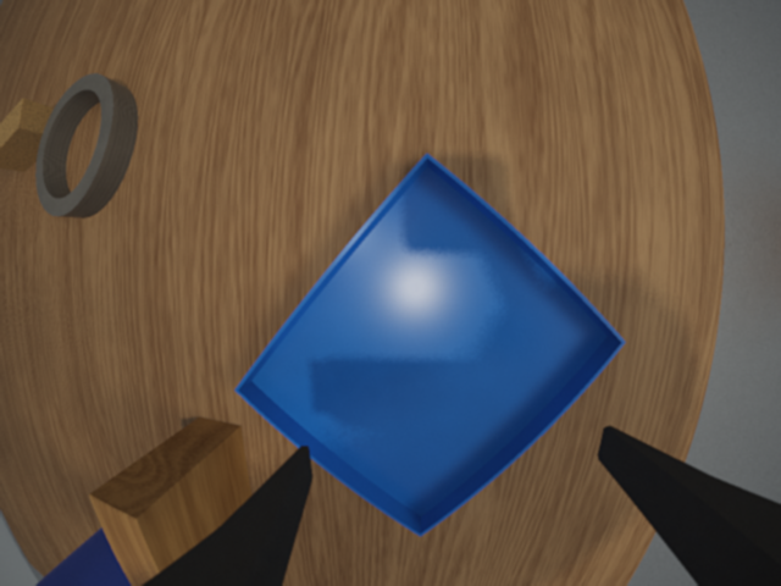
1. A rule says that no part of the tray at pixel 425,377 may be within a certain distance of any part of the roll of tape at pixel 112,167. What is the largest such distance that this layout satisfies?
approximately 15.0 cm
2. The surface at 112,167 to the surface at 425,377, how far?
approximately 21.9 cm
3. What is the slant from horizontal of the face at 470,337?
approximately 0°
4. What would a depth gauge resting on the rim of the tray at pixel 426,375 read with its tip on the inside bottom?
approximately 1.5 cm
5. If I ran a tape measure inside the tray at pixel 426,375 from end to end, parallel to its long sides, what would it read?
approximately 13.9 cm
